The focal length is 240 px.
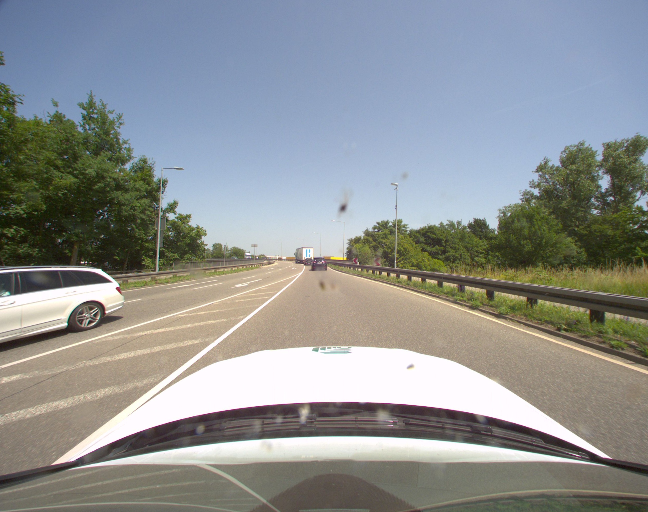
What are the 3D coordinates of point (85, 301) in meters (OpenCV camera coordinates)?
(-5.35, 1.02, 5.34)

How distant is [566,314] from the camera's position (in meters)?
5.16

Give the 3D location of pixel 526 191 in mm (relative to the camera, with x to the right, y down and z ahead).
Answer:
(41871, -13182, 51252)

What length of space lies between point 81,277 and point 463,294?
10.5m

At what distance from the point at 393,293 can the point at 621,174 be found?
52260mm

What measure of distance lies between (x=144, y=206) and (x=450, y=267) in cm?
3934

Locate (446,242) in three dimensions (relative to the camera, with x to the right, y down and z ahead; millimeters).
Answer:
(20205, -2055, 41628)

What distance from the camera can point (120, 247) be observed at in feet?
65.8

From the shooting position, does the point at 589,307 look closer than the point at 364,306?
Yes

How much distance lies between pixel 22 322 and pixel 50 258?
15006mm

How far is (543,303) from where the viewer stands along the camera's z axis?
5.80m

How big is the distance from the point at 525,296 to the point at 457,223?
1938 inches

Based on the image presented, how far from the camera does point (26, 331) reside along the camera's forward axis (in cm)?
440

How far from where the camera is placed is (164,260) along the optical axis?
23571mm

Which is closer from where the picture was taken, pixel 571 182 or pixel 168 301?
pixel 168 301

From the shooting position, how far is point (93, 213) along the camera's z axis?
567 inches

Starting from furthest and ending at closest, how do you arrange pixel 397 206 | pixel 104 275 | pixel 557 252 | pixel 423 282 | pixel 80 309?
pixel 557 252 > pixel 397 206 > pixel 423 282 > pixel 104 275 > pixel 80 309

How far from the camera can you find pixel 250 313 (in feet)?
22.2

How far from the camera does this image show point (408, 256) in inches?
1340

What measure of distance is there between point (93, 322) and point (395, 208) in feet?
70.0

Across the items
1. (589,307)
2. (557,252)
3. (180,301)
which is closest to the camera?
(589,307)

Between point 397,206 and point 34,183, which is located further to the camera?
point 397,206

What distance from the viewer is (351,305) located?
24.9ft
